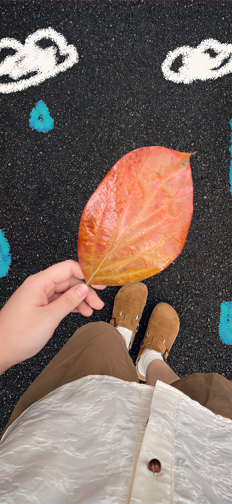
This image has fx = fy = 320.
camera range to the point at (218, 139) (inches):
36
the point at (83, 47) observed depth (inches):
36
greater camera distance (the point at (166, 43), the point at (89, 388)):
point at (166, 43)
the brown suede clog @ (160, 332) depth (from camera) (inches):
35
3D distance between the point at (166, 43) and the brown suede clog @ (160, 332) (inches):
31
